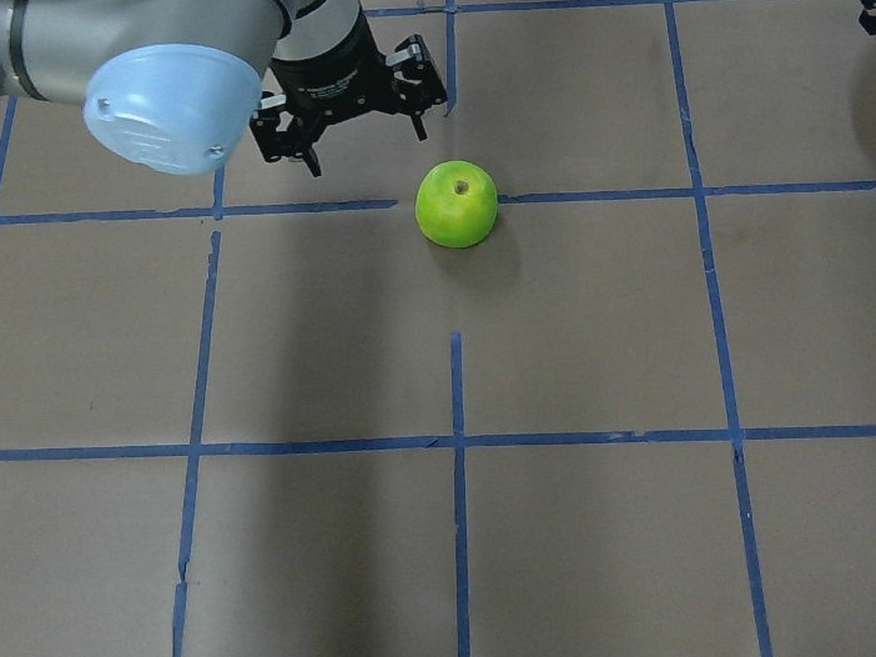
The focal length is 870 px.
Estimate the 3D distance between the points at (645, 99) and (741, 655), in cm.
52.4
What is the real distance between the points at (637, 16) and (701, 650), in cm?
62.5
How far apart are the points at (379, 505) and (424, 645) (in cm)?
11.7
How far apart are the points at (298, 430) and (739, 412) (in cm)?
39.8
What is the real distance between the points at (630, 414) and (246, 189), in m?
0.440
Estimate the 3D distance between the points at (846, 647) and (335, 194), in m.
0.604
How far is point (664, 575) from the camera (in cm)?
73.4
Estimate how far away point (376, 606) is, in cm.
73.5
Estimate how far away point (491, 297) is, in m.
0.838
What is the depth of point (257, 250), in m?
0.874
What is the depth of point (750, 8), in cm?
95.9
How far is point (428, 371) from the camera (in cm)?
81.3
